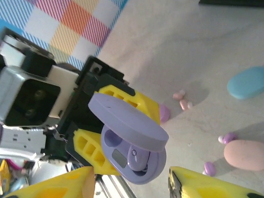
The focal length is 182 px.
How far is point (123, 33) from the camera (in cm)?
63.0
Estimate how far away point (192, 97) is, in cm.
36.7
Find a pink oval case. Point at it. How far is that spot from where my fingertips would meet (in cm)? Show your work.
Where the fingertips would meet: pixel (131, 175), depth ≈ 9.3 cm
Pink oval case: pixel (248, 154), depth ≈ 25.1 cm
Forward = object depth - fingertip depth = 25.1 - 9.3 = 15.8 cm
Right of the fingertips ≈ 16.5 cm
Down from the fingertips ≈ 3.1 cm
Total distance = √(forward² + right² + down²) = √(15.8² + 16.5² + 3.1²) = 23.1 cm
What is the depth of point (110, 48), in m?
0.661
